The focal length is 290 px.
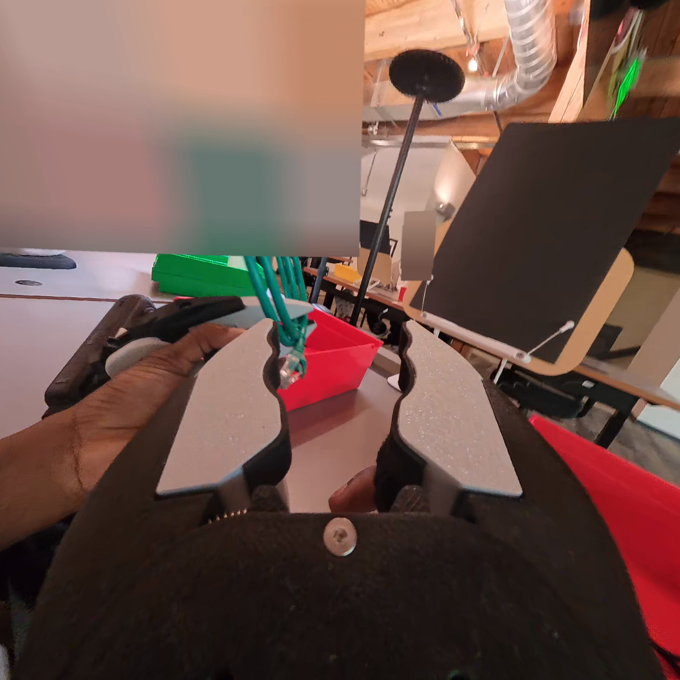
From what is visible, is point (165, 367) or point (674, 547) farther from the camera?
point (674, 547)

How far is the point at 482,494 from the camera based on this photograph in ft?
0.199

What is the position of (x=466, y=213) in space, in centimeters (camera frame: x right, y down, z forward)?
(26.9, -26.8, 60.5)

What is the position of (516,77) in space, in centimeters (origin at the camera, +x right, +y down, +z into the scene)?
(151.0, -224.9, 243.9)

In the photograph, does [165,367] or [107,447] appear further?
[165,367]

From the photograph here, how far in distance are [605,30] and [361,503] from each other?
9.659 ft

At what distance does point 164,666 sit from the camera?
0.122 ft

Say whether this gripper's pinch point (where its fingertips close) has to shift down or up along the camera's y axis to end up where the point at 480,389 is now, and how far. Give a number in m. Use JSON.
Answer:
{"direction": "down", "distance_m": 0.023}

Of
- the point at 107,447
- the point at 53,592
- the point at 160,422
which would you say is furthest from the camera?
the point at 107,447

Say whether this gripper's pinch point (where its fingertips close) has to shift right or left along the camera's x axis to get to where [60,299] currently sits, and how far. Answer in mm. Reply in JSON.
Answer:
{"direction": "left", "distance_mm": 519}

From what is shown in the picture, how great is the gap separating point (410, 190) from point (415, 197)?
158mm

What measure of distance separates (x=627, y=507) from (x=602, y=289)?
1.035 ft

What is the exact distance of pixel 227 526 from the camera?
51 millimetres

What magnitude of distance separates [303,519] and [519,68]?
3484 mm

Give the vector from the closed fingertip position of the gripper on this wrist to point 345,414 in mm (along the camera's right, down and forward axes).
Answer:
(10, 127, 309)

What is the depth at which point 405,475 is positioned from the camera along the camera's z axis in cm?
7.3

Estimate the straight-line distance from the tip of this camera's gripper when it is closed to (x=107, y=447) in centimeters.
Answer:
13.7

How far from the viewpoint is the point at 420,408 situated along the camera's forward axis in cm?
8.1

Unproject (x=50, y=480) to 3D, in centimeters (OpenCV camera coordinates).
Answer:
(-13.9, 6.8, 13.7)

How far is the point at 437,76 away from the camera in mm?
1451

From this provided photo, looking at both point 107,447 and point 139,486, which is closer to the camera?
point 139,486

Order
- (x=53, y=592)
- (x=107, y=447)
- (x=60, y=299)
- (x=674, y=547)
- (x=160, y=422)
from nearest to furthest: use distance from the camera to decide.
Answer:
(x=53, y=592), (x=160, y=422), (x=107, y=447), (x=674, y=547), (x=60, y=299)

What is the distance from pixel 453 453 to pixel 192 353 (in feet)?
0.541

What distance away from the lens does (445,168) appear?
4.763 meters

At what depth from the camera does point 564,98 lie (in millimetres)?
2195

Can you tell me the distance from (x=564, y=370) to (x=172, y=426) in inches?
22.50

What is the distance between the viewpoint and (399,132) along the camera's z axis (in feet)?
14.983
